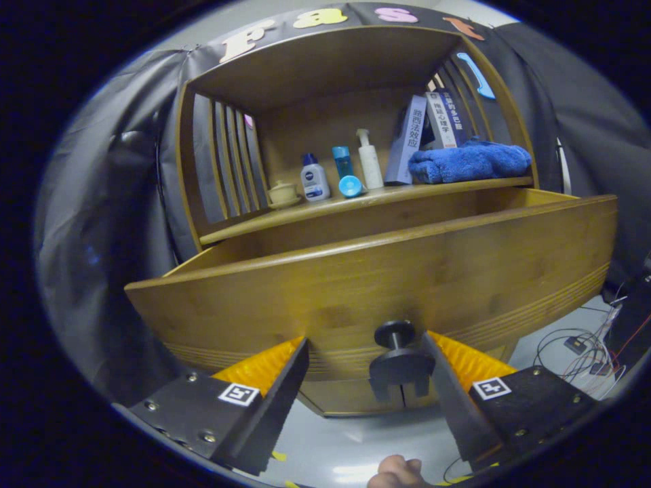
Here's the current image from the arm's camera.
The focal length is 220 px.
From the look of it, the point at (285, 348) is 0.13 m from the camera.
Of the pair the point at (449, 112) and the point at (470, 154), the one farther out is the point at (449, 112).
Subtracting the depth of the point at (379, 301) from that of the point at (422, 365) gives -0.03 m.
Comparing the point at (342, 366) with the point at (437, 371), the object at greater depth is the point at (342, 366).
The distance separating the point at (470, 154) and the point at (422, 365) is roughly 0.29 m.
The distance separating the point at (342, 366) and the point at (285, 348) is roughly 0.06 m.
